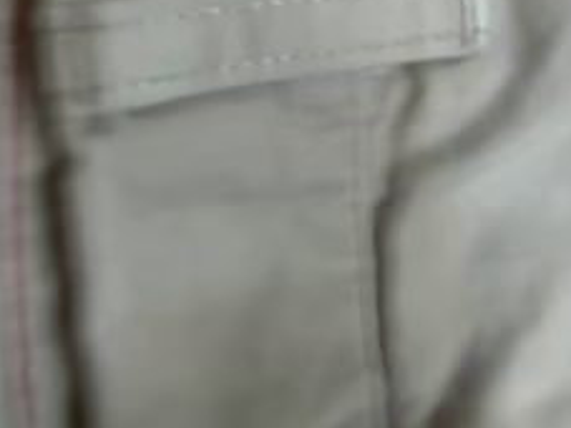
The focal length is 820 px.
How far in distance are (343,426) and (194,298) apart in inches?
1.19

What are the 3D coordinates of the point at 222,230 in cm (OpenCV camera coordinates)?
(-0.8, 0.2, 10.6)

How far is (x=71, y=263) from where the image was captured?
0.097 metres

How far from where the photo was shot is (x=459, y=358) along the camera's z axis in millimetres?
123

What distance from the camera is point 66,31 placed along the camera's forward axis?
9.3 cm

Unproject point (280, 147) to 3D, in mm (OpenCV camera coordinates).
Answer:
(-1, -9, 110)

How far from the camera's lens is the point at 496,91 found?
0.123m

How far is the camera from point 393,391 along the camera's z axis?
0.120 m

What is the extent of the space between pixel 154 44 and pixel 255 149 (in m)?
0.020

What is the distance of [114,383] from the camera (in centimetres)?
10.0

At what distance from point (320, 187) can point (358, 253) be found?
11mm

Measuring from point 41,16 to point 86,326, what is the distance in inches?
1.44

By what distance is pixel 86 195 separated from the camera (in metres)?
0.097

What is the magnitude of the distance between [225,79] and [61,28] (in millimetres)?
21

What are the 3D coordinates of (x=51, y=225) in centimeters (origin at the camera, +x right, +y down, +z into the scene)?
(-2.7, 0.1, 9.7)

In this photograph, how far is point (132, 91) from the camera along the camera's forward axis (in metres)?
0.097

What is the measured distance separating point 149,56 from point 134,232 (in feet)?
0.070

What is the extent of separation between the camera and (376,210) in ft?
0.385
